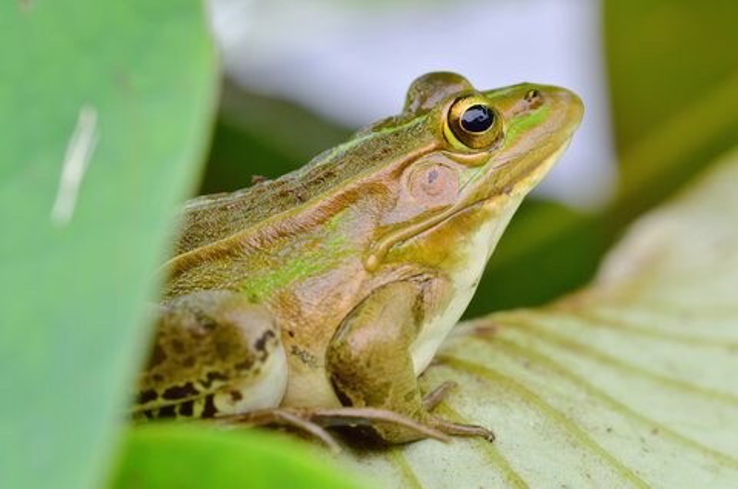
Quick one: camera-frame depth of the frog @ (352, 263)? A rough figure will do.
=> 8 inches.
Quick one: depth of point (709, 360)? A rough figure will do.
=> 9 inches.
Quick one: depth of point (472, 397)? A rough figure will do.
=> 8 inches.
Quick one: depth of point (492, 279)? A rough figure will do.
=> 11 inches.
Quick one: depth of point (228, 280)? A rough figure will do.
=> 8 inches.
